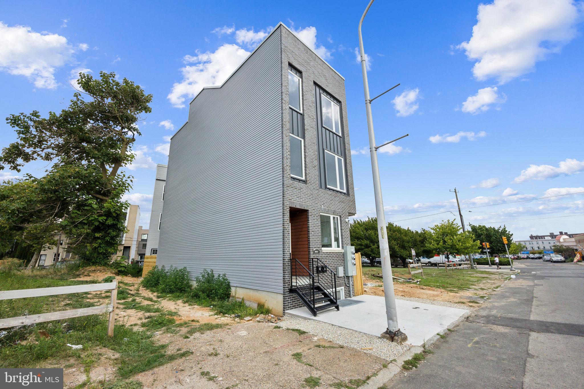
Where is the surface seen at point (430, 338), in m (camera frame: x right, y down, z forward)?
(3.17, 3.31, 5.71)

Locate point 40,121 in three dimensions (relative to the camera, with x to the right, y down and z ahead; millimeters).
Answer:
(-17909, -5169, 17672)

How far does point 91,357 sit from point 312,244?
6.80 m

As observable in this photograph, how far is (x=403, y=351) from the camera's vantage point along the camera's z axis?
5.05 metres

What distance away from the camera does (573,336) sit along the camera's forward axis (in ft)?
19.2

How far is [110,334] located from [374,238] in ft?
108

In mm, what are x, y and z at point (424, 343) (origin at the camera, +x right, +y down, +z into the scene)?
(2878, 3240, 5391)

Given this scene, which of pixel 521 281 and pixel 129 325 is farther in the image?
pixel 521 281

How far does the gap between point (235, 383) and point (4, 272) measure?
1516 centimetres

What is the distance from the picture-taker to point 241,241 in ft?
33.3

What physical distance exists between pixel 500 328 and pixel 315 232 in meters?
6.03

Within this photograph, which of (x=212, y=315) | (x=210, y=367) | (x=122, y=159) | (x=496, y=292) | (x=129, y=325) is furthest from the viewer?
(x=122, y=159)

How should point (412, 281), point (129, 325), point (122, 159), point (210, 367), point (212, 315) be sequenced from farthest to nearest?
1. point (122, 159)
2. point (412, 281)
3. point (212, 315)
4. point (129, 325)
5. point (210, 367)

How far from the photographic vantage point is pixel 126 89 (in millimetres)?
20047

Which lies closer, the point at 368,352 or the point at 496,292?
the point at 368,352

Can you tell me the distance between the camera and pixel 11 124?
56.4ft

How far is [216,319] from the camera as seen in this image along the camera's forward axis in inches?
313

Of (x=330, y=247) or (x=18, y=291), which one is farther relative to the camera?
(x=330, y=247)

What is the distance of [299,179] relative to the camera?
973cm

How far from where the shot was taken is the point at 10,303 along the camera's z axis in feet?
21.1

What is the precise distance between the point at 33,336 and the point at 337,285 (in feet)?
29.4

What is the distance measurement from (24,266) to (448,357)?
3410 centimetres

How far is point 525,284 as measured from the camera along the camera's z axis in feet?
50.7
